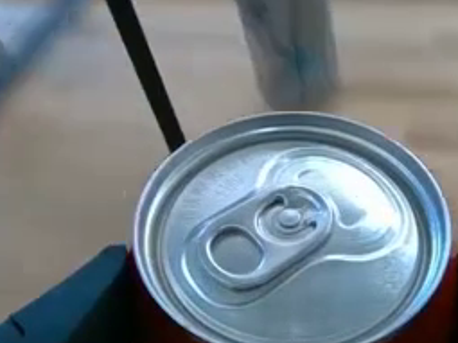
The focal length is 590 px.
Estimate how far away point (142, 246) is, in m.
0.10
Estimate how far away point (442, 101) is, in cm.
38.1
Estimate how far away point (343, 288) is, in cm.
9.4
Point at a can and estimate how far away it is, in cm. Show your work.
Position in the image: (293, 275)
Endpoints: (135, 306), (455, 306)
Apparent size = 455 - 135 = 320 px
Actual size: about 5.2 cm
Distance = focal length * actual size / apparent size = 590 * 5.2 / 320 = 9.6 cm
